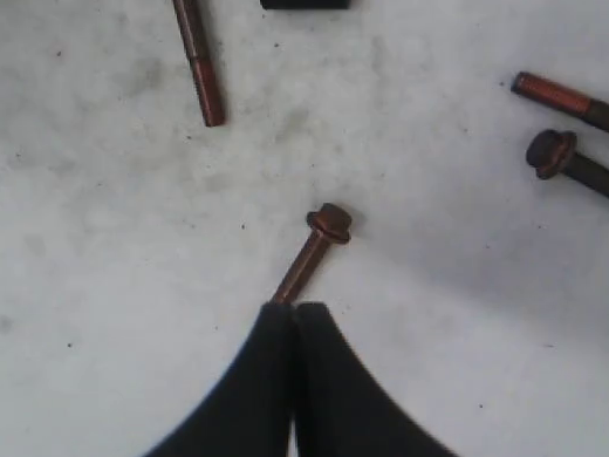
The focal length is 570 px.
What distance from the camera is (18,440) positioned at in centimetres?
29.8

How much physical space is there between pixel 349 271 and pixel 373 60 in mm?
89

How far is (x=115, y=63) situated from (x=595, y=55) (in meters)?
0.190

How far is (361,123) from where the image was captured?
231mm

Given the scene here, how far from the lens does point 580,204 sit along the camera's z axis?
0.745 feet

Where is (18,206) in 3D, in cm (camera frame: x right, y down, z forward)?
(-13.1, -1.0, 26.4)

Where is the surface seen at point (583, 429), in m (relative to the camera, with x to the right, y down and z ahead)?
(0.117, 0.084, 0.252)

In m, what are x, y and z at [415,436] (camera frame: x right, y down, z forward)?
(0.014, 0.026, 0.074)

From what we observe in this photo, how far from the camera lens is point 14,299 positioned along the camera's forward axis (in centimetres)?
27.7

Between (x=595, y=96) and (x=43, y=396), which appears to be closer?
(x=595, y=96)

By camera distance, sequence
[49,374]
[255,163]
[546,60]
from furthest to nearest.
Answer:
1. [49,374]
2. [255,163]
3. [546,60]

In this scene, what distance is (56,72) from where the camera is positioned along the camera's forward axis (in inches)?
9.60

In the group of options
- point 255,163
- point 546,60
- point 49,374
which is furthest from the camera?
point 49,374

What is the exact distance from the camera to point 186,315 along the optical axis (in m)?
0.266

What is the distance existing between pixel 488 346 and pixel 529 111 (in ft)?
0.323

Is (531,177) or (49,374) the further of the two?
(49,374)

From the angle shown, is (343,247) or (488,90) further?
(343,247)

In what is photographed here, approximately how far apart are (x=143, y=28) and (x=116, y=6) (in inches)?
0.56

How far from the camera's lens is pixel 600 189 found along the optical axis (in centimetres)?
21.4

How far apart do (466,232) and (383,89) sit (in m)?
0.067

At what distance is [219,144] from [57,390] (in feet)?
0.488

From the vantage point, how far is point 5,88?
0.818 ft

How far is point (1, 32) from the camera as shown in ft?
0.796
